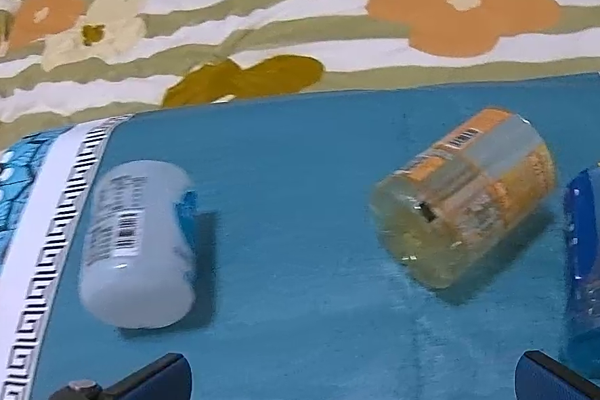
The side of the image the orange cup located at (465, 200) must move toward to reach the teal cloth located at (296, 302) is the left.
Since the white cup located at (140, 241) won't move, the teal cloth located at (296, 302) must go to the left in the image to meet it.
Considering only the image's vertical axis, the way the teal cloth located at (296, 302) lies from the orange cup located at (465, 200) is down.
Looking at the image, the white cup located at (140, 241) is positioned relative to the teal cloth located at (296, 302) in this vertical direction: up.
